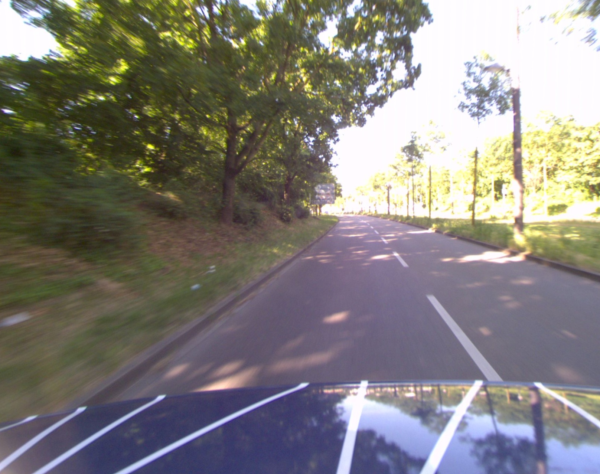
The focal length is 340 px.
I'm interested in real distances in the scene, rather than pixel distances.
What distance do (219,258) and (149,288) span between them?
3196 millimetres

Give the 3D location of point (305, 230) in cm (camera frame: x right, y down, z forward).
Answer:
(58, -42, 2071)

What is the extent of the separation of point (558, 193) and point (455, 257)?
134ft

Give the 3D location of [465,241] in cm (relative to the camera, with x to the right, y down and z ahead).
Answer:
(714, 21, 1346)

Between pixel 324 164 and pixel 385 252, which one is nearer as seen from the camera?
pixel 385 252

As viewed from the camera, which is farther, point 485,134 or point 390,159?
point 390,159

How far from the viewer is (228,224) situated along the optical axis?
12555 mm

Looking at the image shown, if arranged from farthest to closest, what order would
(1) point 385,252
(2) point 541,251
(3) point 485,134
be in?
(3) point 485,134, (1) point 385,252, (2) point 541,251

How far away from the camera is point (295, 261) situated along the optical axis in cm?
1102

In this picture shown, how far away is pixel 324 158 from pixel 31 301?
836 inches

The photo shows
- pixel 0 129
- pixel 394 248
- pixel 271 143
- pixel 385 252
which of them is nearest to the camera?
pixel 0 129

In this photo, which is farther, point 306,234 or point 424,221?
point 424,221

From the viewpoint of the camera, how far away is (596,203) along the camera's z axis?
98.1ft

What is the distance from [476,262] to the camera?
898 cm

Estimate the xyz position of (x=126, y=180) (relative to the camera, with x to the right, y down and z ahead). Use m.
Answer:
(-4.43, -1.56, 10.03)

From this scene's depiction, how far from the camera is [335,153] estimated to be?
24697 mm

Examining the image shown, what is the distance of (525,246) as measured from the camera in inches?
351

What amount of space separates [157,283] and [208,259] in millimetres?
2577

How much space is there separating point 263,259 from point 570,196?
41.5m

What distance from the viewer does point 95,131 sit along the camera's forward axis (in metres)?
10.7

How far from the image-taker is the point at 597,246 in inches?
276

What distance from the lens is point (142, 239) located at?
8193mm

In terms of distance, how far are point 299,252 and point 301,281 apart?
4348 millimetres
